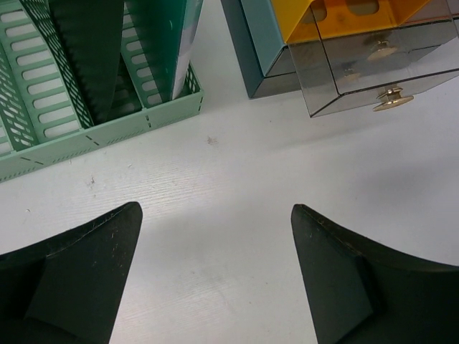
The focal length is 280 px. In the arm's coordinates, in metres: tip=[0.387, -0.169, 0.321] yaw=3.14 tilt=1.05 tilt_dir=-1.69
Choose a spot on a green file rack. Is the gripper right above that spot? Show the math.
Green file rack: pixel (93, 136)
Where the gripper would land: (184, 216)
Offset right in the image ≈ -0.126 m
Offset up in the image ≈ 0.104 m
Image right, in the arm's axes = (cos(yaw), sin(yaw)) = (cos(3.14), sin(3.14)) = (-1.000, 0.002)
Image up, in the arm's axes = (-sin(yaw), cos(yaw)) = (-0.002, -1.000)
Move = offset right · image right + offset up · image up = -0.126 · (-1.000, 0.002) + 0.104 · (-0.002, -1.000) = (0.126, -0.104) m
New position = tip + move = (0.387, -0.169) + (0.126, -0.104) = (0.513, -0.273) m
Distance to move = √(0.126² + (-0.104)²) = 0.163 m
Lined up (within 0.02 m)? 0.163 ≥ 0.02, so no
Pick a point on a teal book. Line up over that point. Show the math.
Teal book: pixel (161, 36)
Where the gripper would land: (184, 216)
Offset right in the image ≈ -0.038 m
Offset up in the image ≈ 0.186 m
Image right, in the arm's axes = (cos(yaw), sin(yaw)) = (cos(3.14), sin(3.14)) = (-1.000, 0.002)
Image up, in the arm's axes = (-sin(yaw), cos(yaw)) = (-0.002, -1.000)
Move = offset right · image right + offset up · image up = -0.038 · (-1.000, 0.002) + 0.186 · (-0.002, -1.000) = (0.038, -0.186) m
New position = tip + move = (0.387, -0.169) + (0.038, -0.186) = (0.425, -0.355) m
Distance to move = √(0.038² + (-0.186)²) = 0.190 m
Lined up before the move (within 0.02 m)? 0.190 ≥ 0.02, so no
